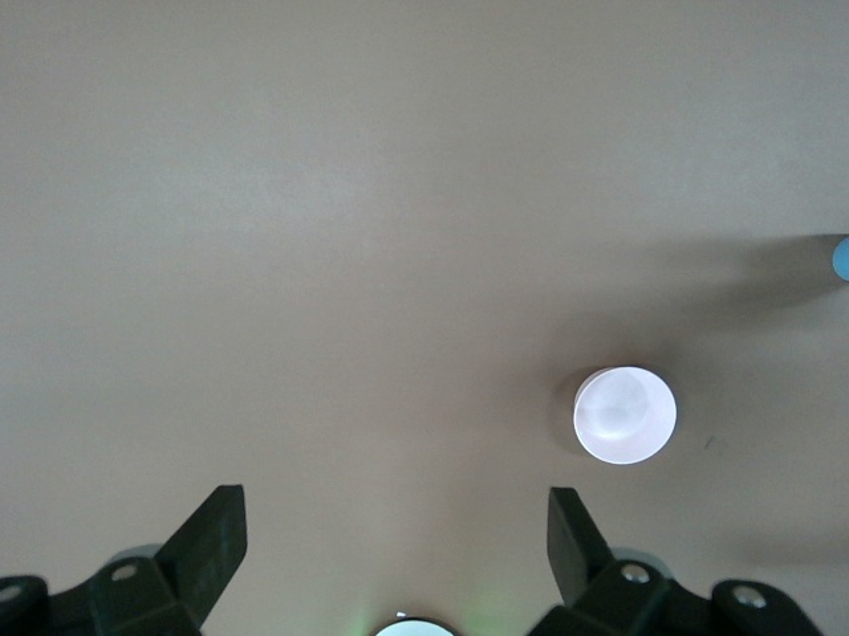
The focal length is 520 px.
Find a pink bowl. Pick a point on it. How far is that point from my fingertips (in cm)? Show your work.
Where the fingertips would meet: at (396, 517), depth ~ 16.4 cm
Pink bowl: at (624, 416), depth ~ 63.9 cm
Ahead = object depth - fingertip depth = 63.9 - 16.4 = 47.5 cm
Right of the fingertips ~ 25.4 cm
Down from the fingertips ~ 5.4 cm
Distance = sqrt(ahead**2 + right**2 + down**2) = sqrt(47.5**2 + 25.4**2 + 5.4**2) = 54.1 cm
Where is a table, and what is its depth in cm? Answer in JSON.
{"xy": [397, 512], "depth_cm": 67.2}
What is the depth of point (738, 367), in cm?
62.7
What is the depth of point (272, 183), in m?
0.61
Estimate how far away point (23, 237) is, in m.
0.63
